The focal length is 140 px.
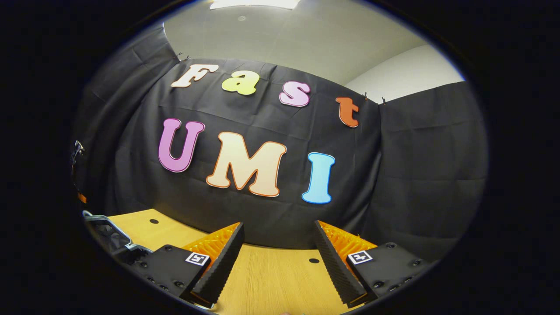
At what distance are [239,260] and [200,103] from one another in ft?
2.997

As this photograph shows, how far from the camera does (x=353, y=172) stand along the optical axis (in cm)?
77.5

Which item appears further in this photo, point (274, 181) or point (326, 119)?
point (326, 119)

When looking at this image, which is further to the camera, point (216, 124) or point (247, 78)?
point (247, 78)

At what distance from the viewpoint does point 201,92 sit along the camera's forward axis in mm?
658

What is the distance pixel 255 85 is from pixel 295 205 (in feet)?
2.733

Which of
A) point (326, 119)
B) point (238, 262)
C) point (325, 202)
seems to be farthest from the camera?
point (326, 119)

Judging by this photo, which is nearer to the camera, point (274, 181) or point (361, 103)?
point (274, 181)

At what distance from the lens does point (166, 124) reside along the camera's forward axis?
0.538m

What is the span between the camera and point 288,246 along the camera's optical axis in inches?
24.96

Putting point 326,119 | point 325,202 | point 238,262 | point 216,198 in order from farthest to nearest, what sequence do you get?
point 326,119
point 325,202
point 216,198
point 238,262

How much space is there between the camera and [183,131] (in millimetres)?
582

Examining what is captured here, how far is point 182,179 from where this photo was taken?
0.563 metres

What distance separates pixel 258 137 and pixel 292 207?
1.439 ft

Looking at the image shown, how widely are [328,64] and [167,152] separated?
2.483 meters

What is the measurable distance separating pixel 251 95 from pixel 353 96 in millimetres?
793

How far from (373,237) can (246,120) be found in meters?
1.146

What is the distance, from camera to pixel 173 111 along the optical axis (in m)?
0.584

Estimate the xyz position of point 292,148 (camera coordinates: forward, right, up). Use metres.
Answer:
(0.738, 0.066, 0.076)

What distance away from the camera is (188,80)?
649 mm

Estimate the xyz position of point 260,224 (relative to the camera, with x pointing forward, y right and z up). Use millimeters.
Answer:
(626, -99, -354)

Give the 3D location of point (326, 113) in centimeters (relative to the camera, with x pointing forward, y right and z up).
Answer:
(82.0, 29.6, 34.3)

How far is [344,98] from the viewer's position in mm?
873
